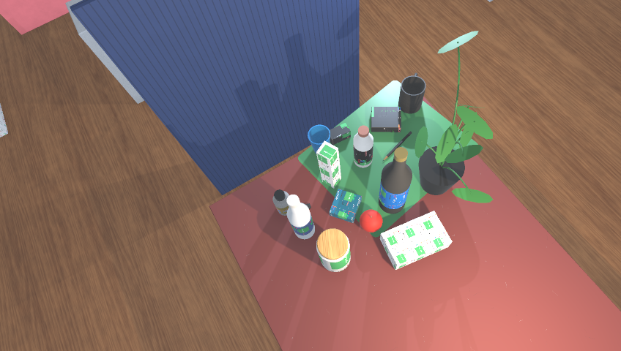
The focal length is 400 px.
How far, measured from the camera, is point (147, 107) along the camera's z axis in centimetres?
224.1

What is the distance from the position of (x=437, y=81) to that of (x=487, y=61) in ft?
0.947

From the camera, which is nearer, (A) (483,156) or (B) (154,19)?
(B) (154,19)

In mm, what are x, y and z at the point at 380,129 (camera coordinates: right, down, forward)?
(219, -145, 1261)

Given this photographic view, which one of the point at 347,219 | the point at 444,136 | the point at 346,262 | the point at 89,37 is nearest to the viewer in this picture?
the point at 444,136

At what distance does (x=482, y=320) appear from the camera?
1.017 meters

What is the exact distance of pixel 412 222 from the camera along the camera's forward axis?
1.085 metres

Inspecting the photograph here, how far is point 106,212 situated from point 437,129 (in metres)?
1.617

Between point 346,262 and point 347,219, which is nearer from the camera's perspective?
point 346,262

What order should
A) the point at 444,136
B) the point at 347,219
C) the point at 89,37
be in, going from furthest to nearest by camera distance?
the point at 89,37 > the point at 347,219 > the point at 444,136

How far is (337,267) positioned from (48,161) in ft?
6.141

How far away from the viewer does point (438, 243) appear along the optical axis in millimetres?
1055

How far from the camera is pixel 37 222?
2.010 m

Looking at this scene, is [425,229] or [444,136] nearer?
[444,136]

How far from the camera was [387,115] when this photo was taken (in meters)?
1.267

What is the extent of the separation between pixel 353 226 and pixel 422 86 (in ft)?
1.589

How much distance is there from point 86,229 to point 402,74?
1781mm

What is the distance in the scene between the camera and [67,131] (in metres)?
2.232

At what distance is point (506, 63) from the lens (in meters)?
2.101

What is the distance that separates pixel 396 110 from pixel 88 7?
879 millimetres

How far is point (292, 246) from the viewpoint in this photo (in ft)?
3.782

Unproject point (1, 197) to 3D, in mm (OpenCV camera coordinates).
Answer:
(-1606, 112, 2098)

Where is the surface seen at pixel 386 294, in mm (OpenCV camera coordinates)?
(201, 316, 1069)
